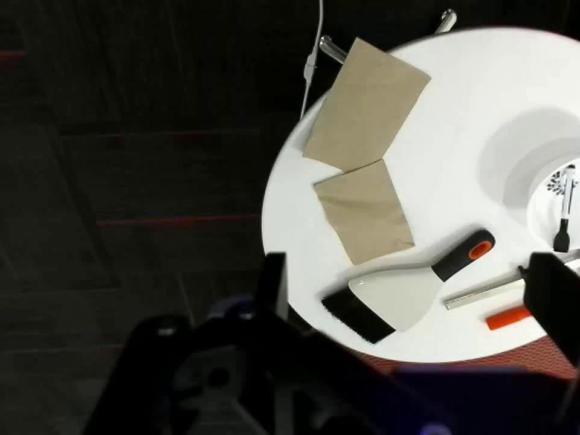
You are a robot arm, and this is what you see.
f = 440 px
The marker near column 566, row 208 appears at a camera distance of 2 ft.
The distance between the lens and the spot at column 17, row 115 is 5 ft.
The camera is separated from the round white counter near column 458, row 133 by 2 ft.
Looking at the spot at column 260, row 176 and the spot at column 35, row 296, what sits nearer the lens is the spot at column 260, row 176.
Of the spot at column 63, row 411 and the spot at column 203, row 191, nearest the camera position is the spot at column 203, row 191.
A string stretched from the spot at column 35, row 296 to the marker near column 566, row 208 would measure 6 ft.
Going straight from the spot at column 260, row 176 to the round white counter near column 458, row 133 covers 3 ft.
